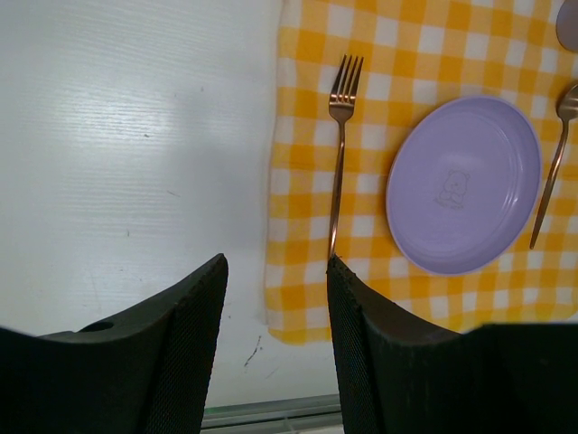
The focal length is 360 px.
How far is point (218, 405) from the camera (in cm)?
40.5
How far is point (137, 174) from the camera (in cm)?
32.0
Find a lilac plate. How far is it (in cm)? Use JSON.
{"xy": [466, 174], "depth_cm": 40.4}
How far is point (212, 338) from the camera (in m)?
0.12
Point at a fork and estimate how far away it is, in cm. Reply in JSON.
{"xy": [344, 90], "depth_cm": 34.2}
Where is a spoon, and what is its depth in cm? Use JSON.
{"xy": [566, 108], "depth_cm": 41.4}
